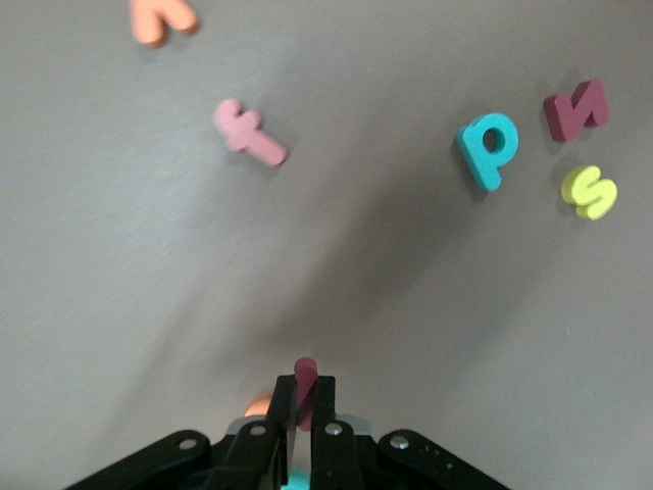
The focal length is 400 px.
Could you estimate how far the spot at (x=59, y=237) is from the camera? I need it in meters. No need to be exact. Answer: 0.17 meters.
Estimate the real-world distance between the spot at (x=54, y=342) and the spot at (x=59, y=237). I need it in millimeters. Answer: 49 millimeters.
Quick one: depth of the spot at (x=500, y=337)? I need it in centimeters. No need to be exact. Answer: 20 centimeters.
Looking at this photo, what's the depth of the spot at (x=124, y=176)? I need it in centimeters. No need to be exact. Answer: 17 centimeters.
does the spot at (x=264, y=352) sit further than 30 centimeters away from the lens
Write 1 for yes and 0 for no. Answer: 0
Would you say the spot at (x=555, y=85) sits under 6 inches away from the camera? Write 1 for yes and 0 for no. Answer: 0
